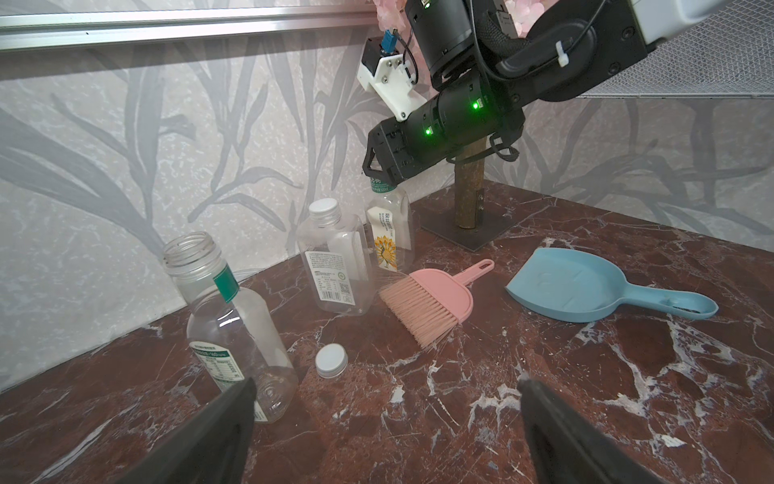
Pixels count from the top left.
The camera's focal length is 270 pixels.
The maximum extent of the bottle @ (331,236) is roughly 16.6 centimeters.
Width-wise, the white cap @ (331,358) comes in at 4.0 centimeters.
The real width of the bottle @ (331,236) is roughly 8.9 centimeters.
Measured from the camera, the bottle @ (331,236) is 35.3 centimeters away.
